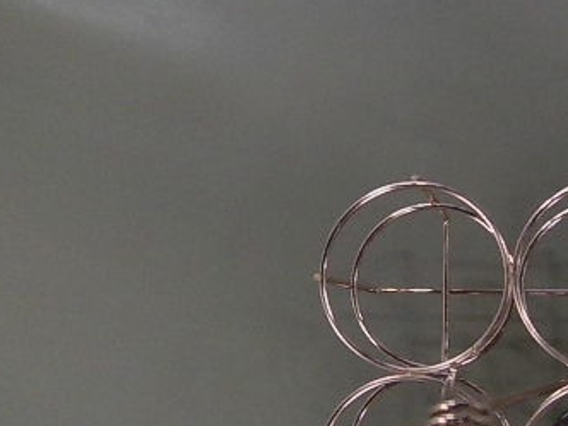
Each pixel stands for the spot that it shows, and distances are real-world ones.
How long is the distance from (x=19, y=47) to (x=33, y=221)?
13.7cm

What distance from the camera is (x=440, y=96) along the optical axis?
1.747 ft

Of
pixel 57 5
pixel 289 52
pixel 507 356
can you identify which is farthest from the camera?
pixel 57 5

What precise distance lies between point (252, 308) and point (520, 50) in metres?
0.25

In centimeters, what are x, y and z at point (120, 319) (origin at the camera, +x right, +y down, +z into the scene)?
(-11.2, 7.4, 56.5)

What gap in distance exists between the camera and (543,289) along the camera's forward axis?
0.48 m

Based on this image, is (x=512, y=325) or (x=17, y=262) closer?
(x=512, y=325)

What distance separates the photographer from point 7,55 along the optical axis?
2.098 ft

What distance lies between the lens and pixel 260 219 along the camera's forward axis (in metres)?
0.55

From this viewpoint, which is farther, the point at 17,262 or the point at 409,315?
the point at 17,262

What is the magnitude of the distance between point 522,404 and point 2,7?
0.49 m

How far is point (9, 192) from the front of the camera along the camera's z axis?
613mm

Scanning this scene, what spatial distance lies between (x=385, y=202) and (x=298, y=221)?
0.06 m

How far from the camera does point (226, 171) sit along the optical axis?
56.6 cm

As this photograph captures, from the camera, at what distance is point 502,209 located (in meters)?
0.50

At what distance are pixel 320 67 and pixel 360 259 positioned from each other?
14.0 cm

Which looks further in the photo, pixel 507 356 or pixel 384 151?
pixel 384 151

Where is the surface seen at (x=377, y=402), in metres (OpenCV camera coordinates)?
(0.059, 0.122, 0.501)

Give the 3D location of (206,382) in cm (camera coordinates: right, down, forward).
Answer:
(-5.2, 11.3, 53.7)

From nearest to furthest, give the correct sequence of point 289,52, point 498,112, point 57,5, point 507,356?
point 507,356 < point 498,112 < point 289,52 < point 57,5

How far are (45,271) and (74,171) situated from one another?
74 mm

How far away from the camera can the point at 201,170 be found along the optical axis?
0.57 m

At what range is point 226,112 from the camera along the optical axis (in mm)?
576
